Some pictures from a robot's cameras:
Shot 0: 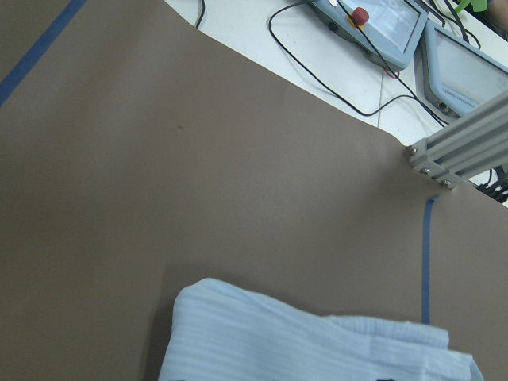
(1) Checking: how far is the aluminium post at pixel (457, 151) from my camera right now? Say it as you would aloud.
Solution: Thirty-nine centimetres.
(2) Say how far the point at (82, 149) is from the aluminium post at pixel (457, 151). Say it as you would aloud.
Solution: Thirty-six centimetres.
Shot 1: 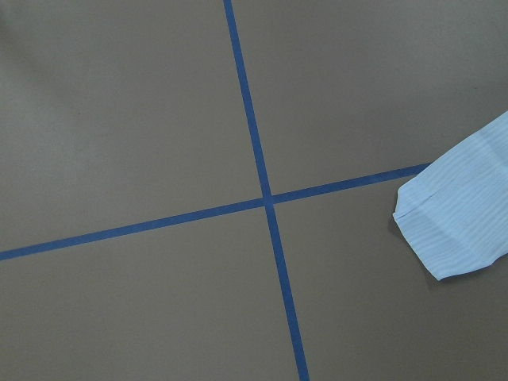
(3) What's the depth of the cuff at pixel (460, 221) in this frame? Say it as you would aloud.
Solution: Thirty-nine centimetres.
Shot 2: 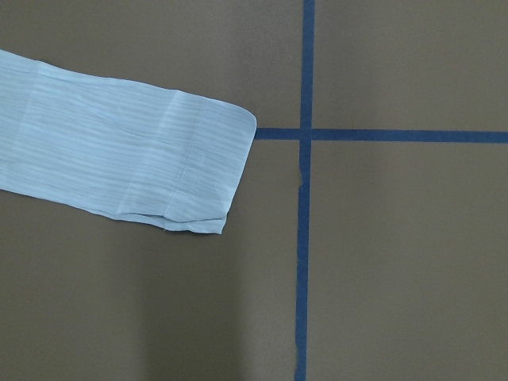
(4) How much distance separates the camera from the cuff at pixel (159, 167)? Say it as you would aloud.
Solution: Thirty-two centimetres.
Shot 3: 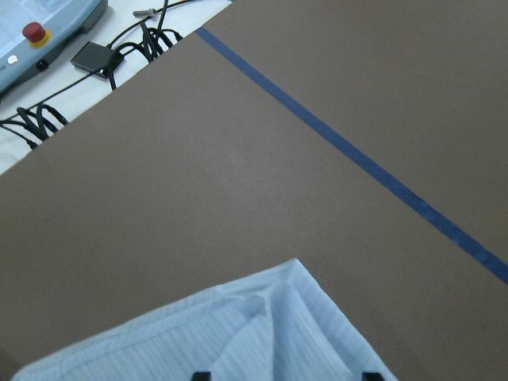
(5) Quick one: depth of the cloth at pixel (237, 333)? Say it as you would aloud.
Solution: Twenty-two centimetres.
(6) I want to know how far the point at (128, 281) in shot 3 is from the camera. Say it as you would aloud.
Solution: Twenty-seven centimetres.
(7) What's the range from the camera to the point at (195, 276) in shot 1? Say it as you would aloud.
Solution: Forty centimetres.
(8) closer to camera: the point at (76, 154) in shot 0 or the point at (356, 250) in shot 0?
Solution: The point at (76, 154) in shot 0.
